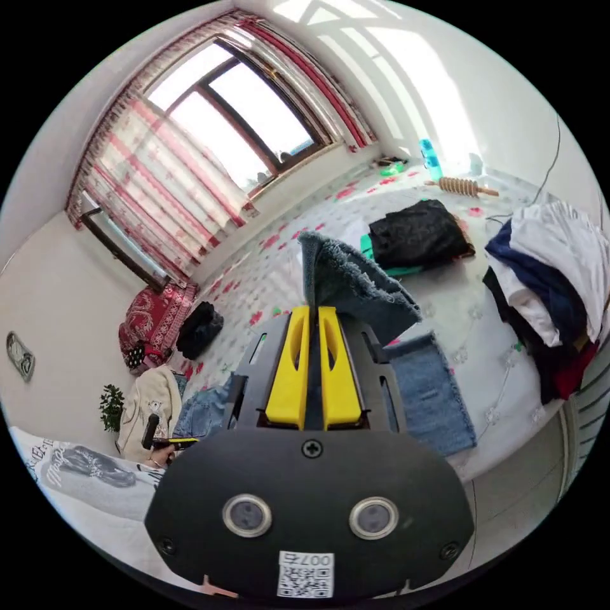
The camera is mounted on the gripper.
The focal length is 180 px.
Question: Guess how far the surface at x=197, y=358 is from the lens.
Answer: approximately 1.118 m

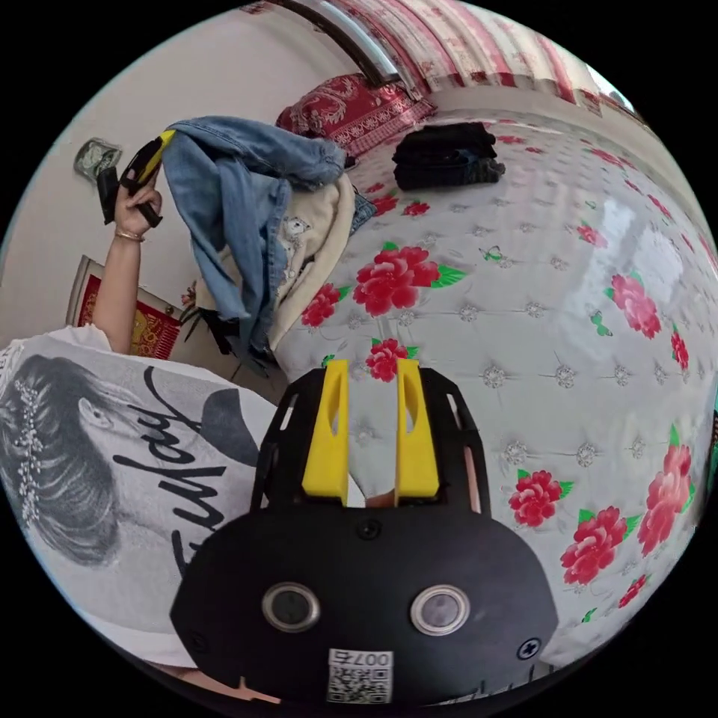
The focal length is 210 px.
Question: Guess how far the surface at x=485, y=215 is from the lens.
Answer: approximately 0.432 m

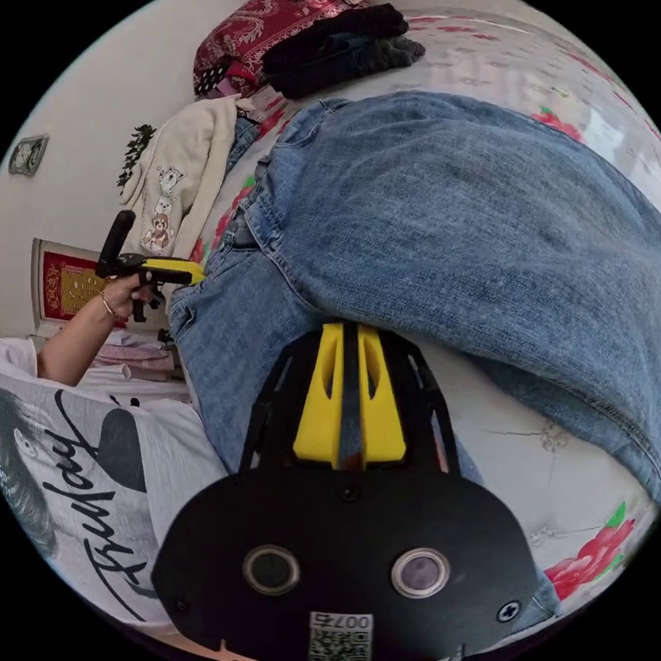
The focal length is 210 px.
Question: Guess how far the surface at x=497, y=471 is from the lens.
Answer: approximately 0.122 m

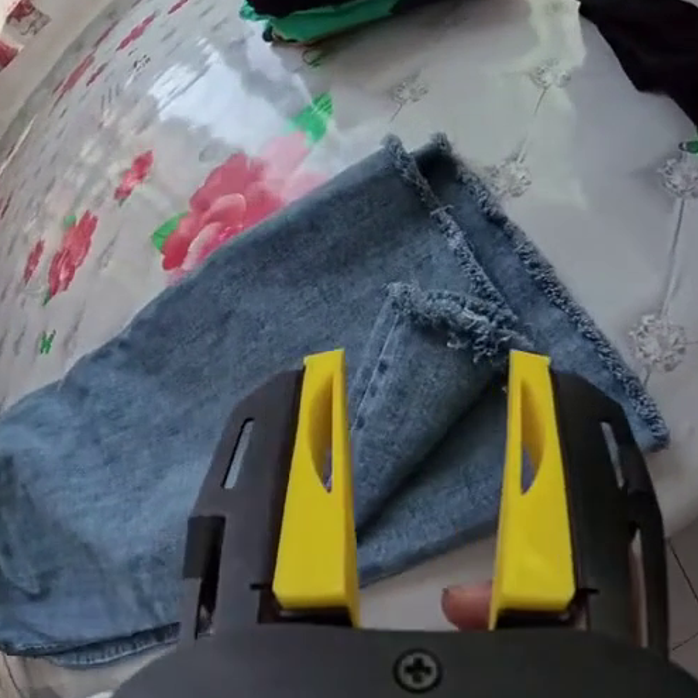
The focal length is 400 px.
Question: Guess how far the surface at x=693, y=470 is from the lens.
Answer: approximately 0.182 m

